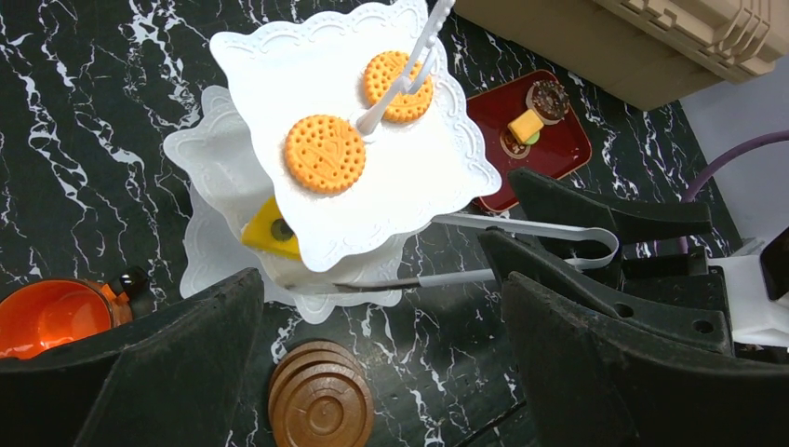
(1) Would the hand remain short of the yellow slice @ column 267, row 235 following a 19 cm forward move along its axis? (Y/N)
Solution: N.
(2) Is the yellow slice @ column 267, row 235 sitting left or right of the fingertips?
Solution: left
